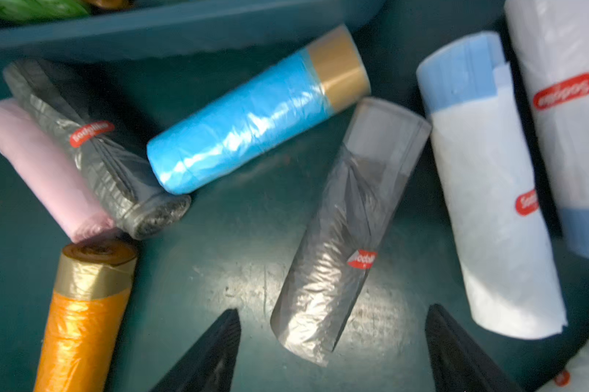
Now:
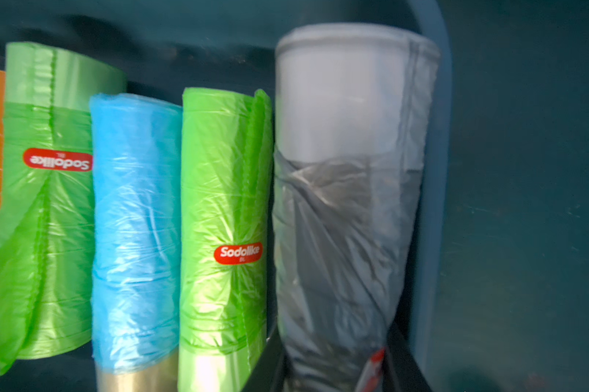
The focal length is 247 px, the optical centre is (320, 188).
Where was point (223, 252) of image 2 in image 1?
out of view
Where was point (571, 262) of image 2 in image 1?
out of view
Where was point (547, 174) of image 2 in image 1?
out of view
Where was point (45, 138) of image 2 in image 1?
out of view
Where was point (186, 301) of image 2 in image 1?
out of view
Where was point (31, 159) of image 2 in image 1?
out of view
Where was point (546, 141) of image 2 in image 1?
out of view
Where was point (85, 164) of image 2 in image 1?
out of view
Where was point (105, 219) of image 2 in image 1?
out of view
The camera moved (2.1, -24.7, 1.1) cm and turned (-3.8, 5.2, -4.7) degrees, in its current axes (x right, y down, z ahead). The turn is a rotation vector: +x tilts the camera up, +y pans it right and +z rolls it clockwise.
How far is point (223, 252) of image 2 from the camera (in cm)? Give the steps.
Same point in image 1: out of view, so can't triangulate
Estimated depth: about 11.2 cm
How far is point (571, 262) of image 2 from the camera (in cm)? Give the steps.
Same point in image 1: out of view, so can't triangulate
Estimated depth: about 14.4 cm
